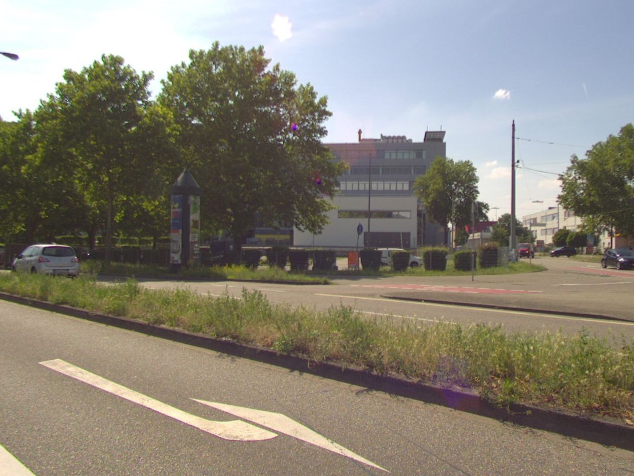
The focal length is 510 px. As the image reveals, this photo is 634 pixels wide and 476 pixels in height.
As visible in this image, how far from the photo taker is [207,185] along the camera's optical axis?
3310cm

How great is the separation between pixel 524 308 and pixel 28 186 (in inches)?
1555

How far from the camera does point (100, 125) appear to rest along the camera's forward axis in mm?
29917

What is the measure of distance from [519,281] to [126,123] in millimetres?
23730

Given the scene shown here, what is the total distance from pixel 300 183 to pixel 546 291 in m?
21.3

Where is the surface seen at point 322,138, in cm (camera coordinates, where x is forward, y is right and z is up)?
(3877, 44, 736)

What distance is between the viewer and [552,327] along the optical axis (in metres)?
9.66

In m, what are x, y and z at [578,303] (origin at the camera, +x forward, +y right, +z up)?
(14.26, 7.44, -1.79)

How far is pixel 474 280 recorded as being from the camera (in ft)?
82.1

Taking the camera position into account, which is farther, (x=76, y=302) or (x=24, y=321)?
(x=76, y=302)

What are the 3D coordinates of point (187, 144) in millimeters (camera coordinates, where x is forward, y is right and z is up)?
(35473, -8819, 6238)

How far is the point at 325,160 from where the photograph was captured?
128 ft

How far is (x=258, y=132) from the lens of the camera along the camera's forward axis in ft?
112

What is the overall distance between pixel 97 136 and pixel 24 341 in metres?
25.0

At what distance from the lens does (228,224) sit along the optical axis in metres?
40.2

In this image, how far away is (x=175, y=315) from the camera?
821cm

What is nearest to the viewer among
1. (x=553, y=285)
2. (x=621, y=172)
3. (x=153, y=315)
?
(x=153, y=315)

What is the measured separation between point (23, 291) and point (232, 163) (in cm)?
2161

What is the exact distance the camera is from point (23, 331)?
875cm

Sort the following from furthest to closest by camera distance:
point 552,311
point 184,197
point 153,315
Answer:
1. point 184,197
2. point 552,311
3. point 153,315

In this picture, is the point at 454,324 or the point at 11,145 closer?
the point at 454,324

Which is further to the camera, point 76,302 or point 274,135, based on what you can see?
point 274,135

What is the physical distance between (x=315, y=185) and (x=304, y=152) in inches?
205
